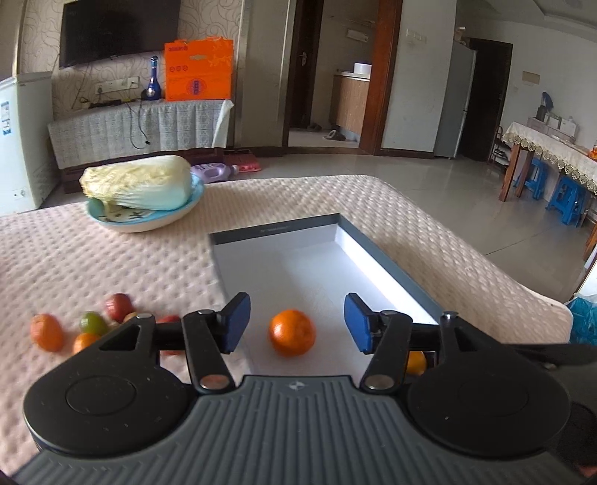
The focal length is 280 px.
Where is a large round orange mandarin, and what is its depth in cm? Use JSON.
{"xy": [293, 332], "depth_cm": 20.8}
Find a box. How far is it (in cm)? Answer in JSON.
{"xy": [197, 66], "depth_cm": 131.1}
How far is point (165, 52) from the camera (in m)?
1.193
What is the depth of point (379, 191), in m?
0.564
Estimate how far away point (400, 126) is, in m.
2.547
